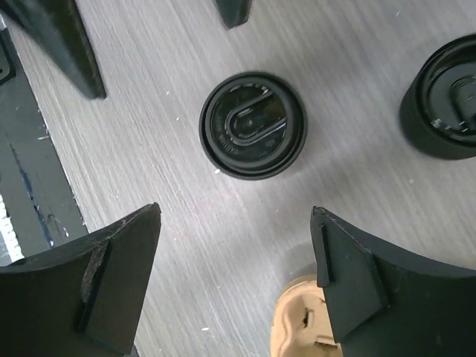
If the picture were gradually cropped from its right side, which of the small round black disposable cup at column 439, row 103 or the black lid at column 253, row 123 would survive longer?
The black lid
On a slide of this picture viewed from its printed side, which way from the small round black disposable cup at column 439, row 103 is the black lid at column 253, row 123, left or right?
Left
